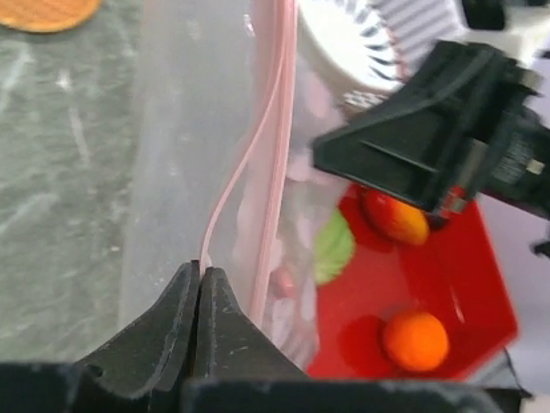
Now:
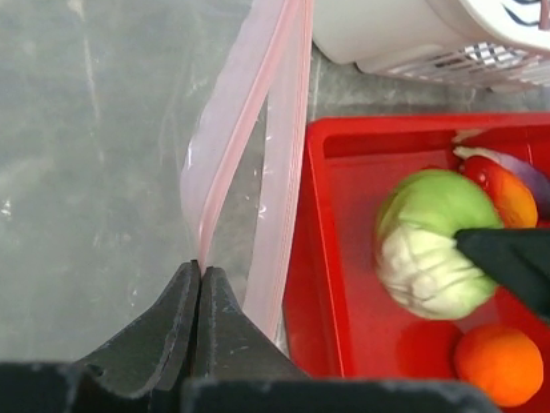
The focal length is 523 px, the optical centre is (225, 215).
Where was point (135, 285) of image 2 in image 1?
[124, 285]
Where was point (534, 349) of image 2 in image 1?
[434, 318]
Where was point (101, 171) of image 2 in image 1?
[92, 201]
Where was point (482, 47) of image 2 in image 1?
[356, 94]
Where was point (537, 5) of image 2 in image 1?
[397, 66]
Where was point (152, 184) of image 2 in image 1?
[130, 209]
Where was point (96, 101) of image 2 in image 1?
[84, 151]
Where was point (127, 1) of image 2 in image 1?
[99, 79]
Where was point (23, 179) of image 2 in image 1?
[37, 208]
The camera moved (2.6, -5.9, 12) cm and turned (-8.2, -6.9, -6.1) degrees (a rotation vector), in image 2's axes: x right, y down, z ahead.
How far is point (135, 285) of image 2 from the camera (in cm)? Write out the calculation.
In image 1: (124, 285)
Lens distortion: small
Corrected for the turn = (124, 285) rotated by (8.2, 6.9, 6.1) degrees = (186, 202)
Disparity in y = 202 - 285 = -83 px
Pixels from centre = 202 - 215 = -13 px
Depth = (focal length · move down - pixels from centre · move ahead) / disparity = (523 · (-5.9) - (-13) · 12) / (-83) = (-3085.7 - (-156)) / (-83) = -2929.7 / (-83) = 35.3 cm
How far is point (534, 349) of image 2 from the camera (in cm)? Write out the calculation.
In image 1: (434, 318)
Lens distortion: small
Corrected for the turn = (434, 318) rotated by (8.2, 6.9, 6.1) degrees = (497, 271)
Disparity in y = 271 - 349 = -78 px
Pixels from centre = 271 - 215 = 56 px
Depth = (focal length · move down - pixels from centre · move ahead) / disparity = (523 · (-5.9) - 56 · 12) / (-78) = (-3085.7 - 672) / (-78) = -3757.7 / (-78) = 48.2 cm
